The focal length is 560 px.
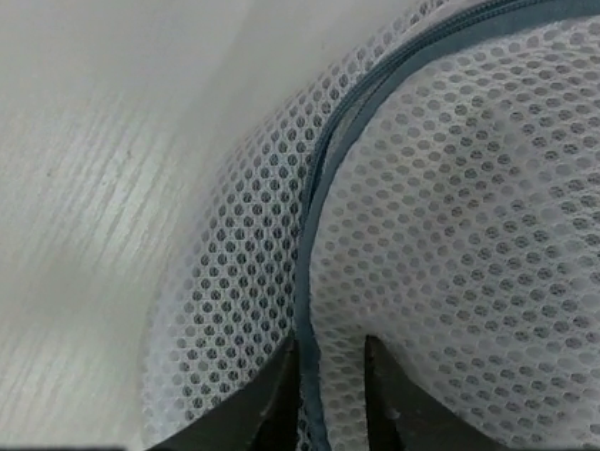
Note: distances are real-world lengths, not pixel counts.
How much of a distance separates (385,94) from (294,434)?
8.7 centimetres

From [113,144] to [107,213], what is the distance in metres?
0.022

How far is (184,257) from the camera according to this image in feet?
0.526

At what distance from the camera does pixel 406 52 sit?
142mm

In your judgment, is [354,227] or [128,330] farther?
[128,330]

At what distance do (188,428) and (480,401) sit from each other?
7.7cm

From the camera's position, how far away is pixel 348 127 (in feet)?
0.476

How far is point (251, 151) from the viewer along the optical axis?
16.0 cm

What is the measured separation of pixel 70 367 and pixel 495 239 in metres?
0.144

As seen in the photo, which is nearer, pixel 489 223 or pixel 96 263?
pixel 489 223

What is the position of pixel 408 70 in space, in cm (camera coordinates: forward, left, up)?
(14.2, -2.7, 3.9)

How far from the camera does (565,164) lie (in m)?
0.129

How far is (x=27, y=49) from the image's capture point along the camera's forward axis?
185 mm

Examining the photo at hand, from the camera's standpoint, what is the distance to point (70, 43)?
185 millimetres

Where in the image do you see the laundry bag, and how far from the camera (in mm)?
(567, 186), 129 mm

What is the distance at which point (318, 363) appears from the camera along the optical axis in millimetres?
145

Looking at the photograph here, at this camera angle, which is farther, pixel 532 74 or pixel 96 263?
pixel 96 263

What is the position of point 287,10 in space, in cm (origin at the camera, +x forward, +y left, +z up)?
(18.9, 0.4, 7.0)
